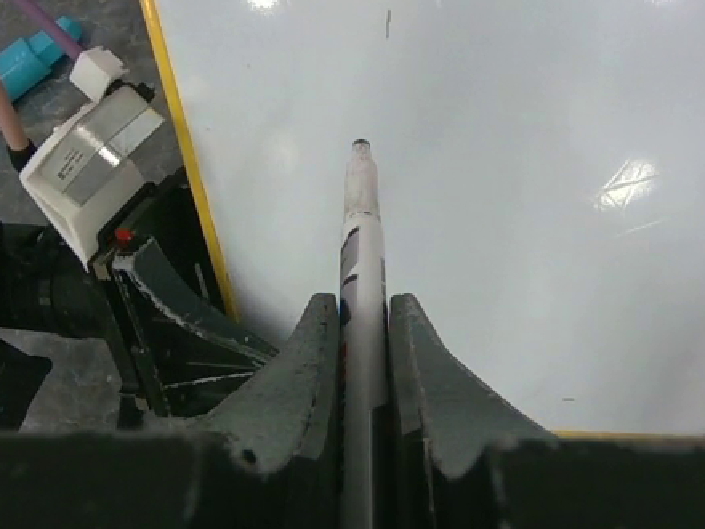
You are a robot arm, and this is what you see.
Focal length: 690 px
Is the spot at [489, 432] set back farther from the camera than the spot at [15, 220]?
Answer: No
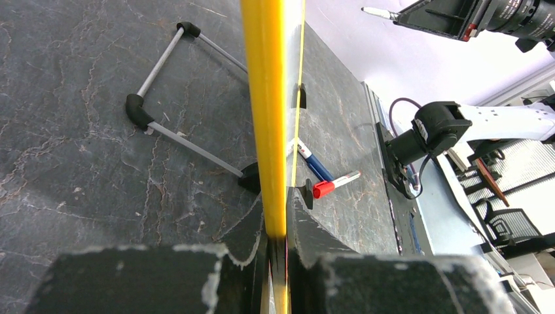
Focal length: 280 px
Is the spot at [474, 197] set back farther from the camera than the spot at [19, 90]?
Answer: Yes
